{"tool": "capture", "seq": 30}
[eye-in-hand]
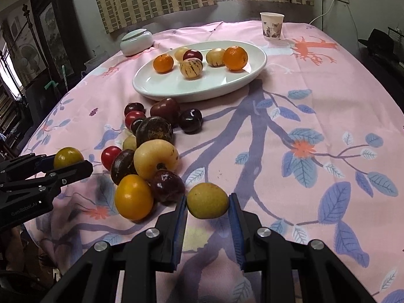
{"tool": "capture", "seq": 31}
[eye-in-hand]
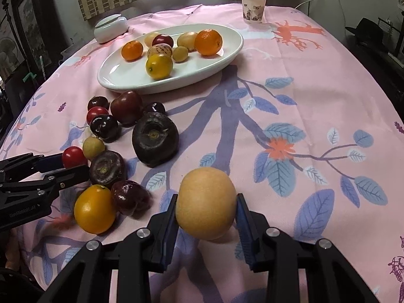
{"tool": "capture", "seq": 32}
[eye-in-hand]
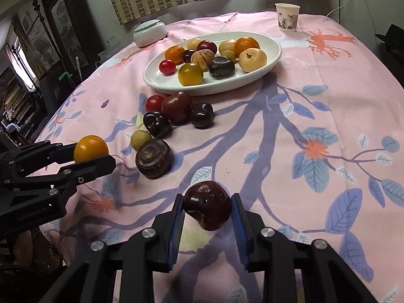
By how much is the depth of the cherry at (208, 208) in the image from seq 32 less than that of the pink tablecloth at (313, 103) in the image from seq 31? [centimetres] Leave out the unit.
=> 8.1
